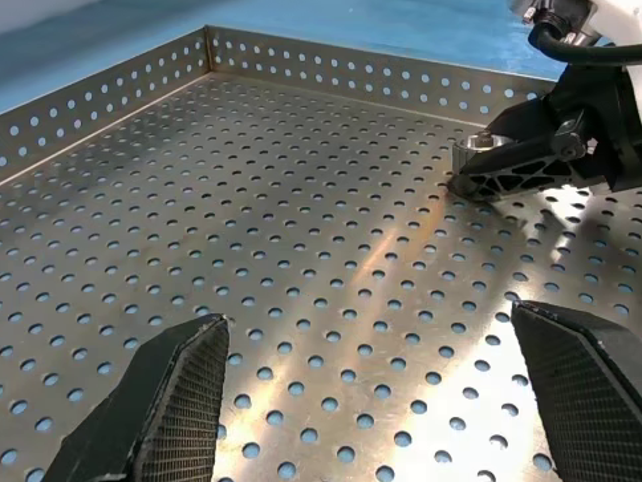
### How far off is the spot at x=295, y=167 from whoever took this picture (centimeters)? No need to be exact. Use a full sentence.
The spot at x=295, y=167 lies at roughly 33 cm from the camera.

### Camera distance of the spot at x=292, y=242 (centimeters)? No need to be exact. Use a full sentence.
The z-distance from the camera to the spot at x=292, y=242 is 27 cm.

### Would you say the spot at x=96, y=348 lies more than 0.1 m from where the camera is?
yes

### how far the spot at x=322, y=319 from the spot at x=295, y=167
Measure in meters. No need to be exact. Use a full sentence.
The Euclidean distance from the spot at x=322, y=319 to the spot at x=295, y=167 measures 0.13 m.

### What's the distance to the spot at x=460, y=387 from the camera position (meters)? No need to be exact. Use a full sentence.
The spot at x=460, y=387 appears at a camera distance of 0.20 m.

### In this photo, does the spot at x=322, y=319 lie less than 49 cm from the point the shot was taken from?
yes

